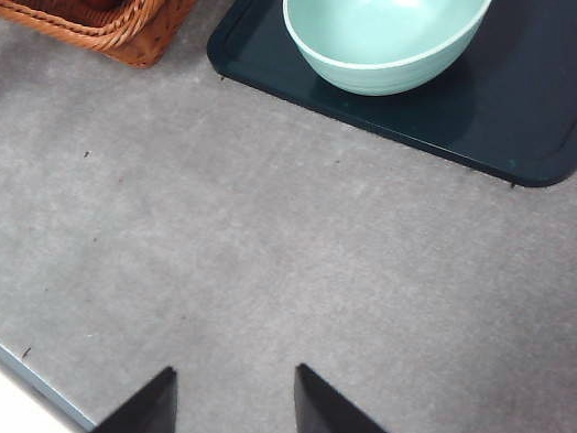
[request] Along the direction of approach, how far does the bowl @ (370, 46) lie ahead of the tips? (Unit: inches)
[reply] About 10.6 inches.
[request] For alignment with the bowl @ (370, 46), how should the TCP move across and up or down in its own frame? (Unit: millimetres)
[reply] Move 94 millimetres right and 87 millimetres up.
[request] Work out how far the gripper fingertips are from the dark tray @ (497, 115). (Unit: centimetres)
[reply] My estimate: 26.7 centimetres.
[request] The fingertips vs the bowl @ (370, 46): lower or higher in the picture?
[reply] In the picture, the fingertips appear lower than the bowl @ (370, 46).
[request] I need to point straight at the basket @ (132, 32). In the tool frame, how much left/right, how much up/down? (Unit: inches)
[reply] Go 2.7 inches left and 3.8 inches up.
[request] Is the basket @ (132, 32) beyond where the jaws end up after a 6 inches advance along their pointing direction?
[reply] yes
